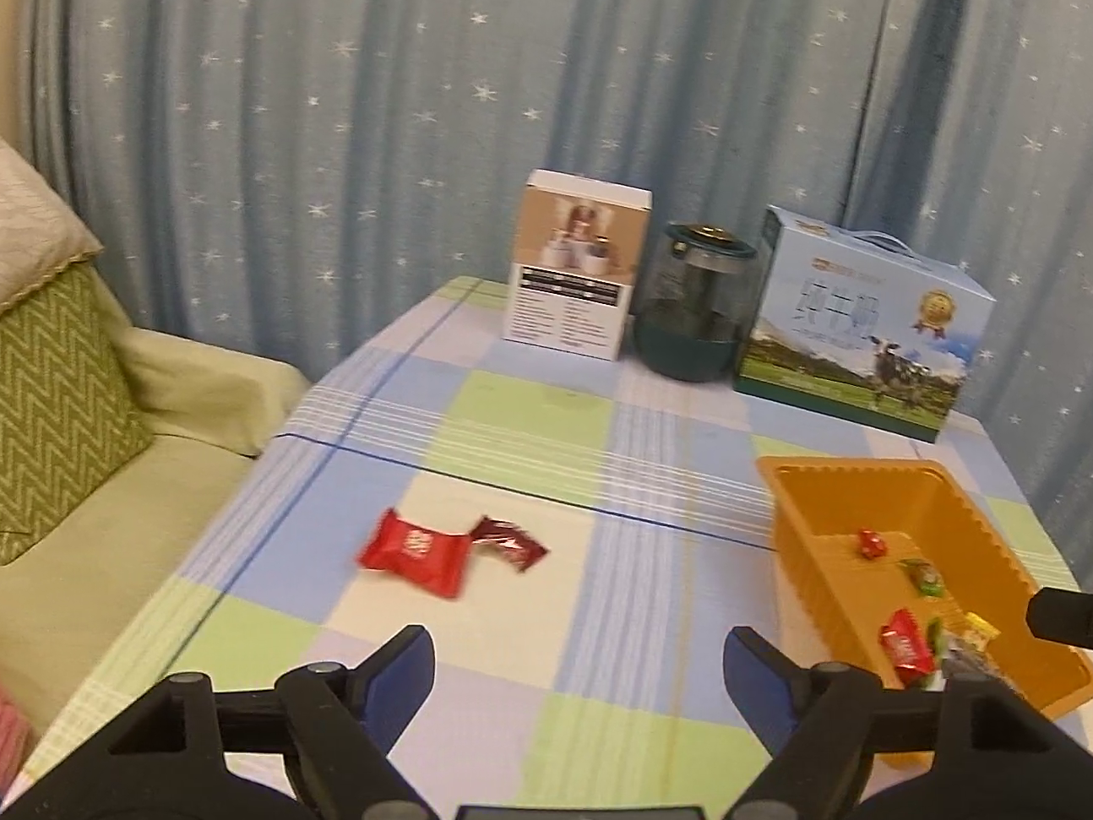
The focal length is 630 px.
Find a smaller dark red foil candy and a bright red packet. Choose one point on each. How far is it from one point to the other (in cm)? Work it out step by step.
Smaller dark red foil candy: at (505, 538), depth: about 43.8 cm
Bright red packet: at (430, 556), depth: about 40.1 cm
Difference in the image plane: about 4.6 cm
Depth difference = 43.8 - 40.1 = 3.7 cm
Straight-line distance = sqrt(difference in the image plane^2 + depth difference^2) = sqrt(4.6^2 + 3.7^2) = 5.9 cm
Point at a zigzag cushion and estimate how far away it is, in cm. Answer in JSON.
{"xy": [50, 423], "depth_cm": 71.8}
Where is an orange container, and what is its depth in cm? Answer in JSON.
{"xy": [914, 503], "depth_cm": 52.4}
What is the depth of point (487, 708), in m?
0.343
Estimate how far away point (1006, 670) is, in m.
0.410
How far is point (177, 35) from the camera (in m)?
0.683
